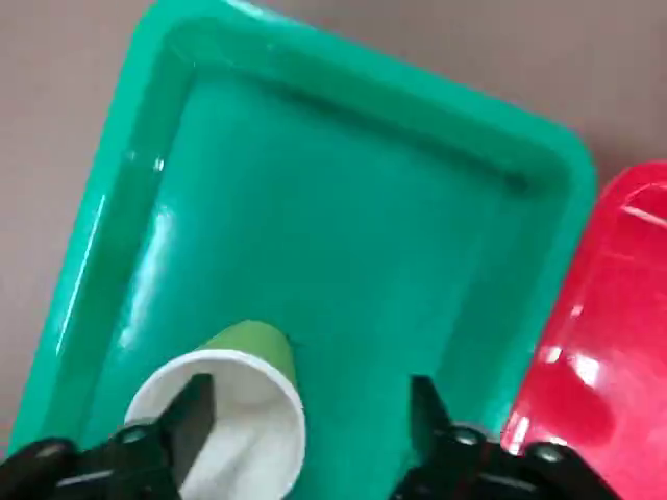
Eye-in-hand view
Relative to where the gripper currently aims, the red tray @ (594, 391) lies 7.2 inches to the right and 2.2 inches down.
